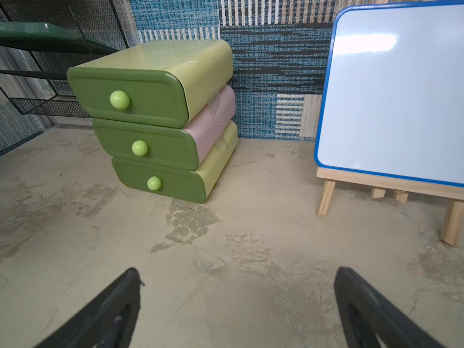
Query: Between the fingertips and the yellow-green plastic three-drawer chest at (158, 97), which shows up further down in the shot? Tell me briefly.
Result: In the shot, the fingertips appear further down.
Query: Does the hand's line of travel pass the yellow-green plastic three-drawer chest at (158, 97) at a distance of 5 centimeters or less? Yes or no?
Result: no
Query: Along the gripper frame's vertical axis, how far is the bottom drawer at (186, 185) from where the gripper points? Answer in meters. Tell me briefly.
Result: It's 0.109 meters down.
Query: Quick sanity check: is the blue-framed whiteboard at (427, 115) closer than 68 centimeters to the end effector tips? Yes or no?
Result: yes
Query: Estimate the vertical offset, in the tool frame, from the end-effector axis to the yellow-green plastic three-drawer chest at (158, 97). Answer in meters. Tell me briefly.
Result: Move the gripper 0.041 meters up.
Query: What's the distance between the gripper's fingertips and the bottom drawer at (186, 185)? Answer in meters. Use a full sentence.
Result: The Euclidean distance from the gripper fingertips to the bottom drawer at (186, 185) is 0.292 meters.
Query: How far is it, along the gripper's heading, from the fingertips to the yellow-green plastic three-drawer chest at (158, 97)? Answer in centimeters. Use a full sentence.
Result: The remaining forward travel before the fingers are even with the yellow-green plastic three-drawer chest at (158, 97) is 22.2 centimeters.
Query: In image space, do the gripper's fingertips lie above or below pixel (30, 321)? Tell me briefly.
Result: In the photo, the gripper's fingertips are above pixel (30, 321).
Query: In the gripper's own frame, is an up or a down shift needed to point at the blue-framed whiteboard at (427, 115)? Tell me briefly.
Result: You'd move up.
